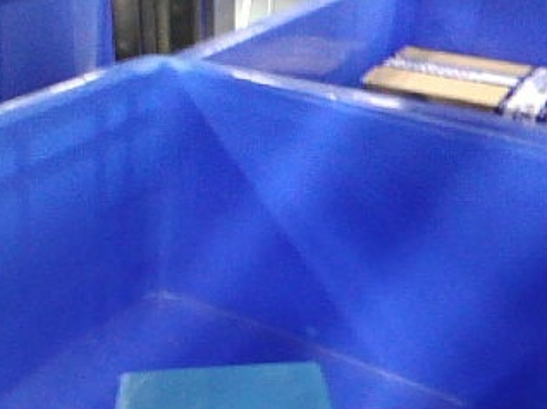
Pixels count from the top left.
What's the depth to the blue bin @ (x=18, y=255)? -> 16.3 inches
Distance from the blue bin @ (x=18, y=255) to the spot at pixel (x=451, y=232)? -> 8.7 inches
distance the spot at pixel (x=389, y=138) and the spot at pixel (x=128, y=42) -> 14.8 inches
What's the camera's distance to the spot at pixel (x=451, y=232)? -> 17.6 inches
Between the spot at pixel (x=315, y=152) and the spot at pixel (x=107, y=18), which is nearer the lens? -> the spot at pixel (x=315, y=152)
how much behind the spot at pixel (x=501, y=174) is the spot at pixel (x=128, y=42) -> 12.9 inches
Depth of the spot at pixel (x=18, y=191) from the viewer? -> 15.8 inches
